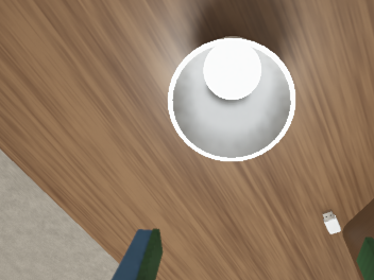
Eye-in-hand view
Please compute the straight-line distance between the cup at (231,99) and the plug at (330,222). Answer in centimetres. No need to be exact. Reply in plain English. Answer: The distance separating the cup at (231,99) and the plug at (330,222) is roughly 20 centimetres.
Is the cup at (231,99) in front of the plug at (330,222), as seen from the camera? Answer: yes
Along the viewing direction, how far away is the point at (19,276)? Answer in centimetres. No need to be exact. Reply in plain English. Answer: From the lens, the point at (19,276) is about 183 centimetres away.
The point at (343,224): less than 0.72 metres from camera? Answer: yes
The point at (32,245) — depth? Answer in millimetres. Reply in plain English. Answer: Looking through the camera, the point at (32,245) is about 1680 millimetres away.
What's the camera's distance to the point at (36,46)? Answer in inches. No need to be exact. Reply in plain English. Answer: The z-distance from the camera to the point at (36,46) is 12 inches.
